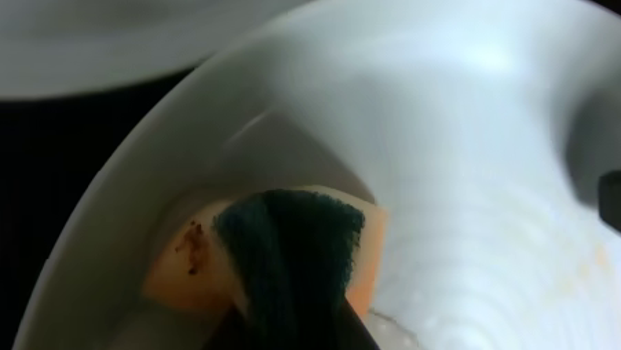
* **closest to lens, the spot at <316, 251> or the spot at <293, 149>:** the spot at <316, 251>
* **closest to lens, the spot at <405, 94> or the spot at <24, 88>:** the spot at <24, 88>
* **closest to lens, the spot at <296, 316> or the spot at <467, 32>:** the spot at <296, 316>
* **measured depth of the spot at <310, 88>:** 4.2 in
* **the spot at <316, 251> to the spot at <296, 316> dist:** 0.5 in
